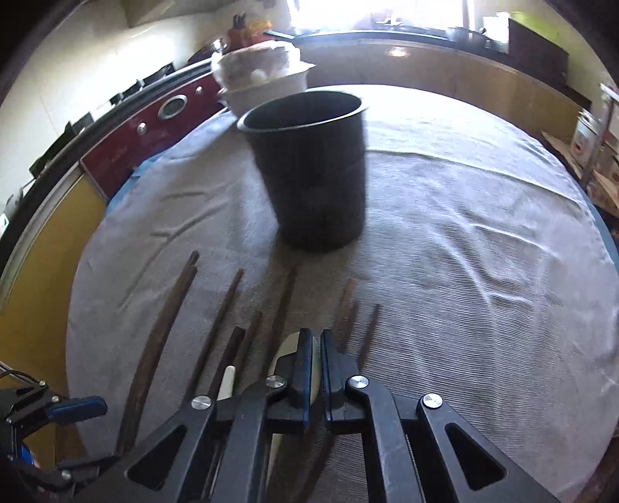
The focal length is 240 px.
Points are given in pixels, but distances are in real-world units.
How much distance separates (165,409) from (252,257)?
14.3 centimetres

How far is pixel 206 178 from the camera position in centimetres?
28.6

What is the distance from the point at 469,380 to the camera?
0.370 ft

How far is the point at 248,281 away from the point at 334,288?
0.067 m

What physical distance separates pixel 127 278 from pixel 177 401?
162 millimetres

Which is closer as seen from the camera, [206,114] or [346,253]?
[346,253]

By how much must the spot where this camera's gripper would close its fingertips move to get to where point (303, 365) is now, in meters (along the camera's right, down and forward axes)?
(-0.005, 0.001, -0.038)

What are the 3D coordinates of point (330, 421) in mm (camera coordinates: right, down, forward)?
(5, 48, 65)

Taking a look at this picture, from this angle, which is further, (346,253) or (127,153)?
(127,153)

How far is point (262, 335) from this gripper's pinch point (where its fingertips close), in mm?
43

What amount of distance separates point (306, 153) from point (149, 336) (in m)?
0.190

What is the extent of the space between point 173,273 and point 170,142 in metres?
0.504

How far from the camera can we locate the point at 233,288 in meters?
0.178

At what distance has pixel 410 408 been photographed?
0.225 feet

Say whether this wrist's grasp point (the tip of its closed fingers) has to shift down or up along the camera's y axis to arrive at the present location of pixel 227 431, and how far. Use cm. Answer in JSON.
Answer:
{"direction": "down", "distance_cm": 1.7}

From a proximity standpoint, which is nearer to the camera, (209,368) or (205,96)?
(209,368)

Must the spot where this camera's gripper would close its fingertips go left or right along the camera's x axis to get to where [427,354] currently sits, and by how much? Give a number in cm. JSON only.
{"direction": "right", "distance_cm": 6.9}

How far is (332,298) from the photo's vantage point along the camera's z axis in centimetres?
16.1

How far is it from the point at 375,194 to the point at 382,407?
192 mm

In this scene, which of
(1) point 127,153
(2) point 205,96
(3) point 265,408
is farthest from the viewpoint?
(2) point 205,96

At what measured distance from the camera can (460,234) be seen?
0.172m

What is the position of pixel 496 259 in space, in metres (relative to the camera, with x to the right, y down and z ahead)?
(0.151, -0.011, 0.153)

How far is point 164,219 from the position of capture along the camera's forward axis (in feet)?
0.834

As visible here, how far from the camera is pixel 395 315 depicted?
0.147m

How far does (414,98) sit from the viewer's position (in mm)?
381

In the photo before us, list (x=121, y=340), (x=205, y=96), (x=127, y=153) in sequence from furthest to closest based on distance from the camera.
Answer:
(x=205, y=96), (x=127, y=153), (x=121, y=340)

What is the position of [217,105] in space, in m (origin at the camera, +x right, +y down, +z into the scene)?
(-0.317, -0.550, 0.592)
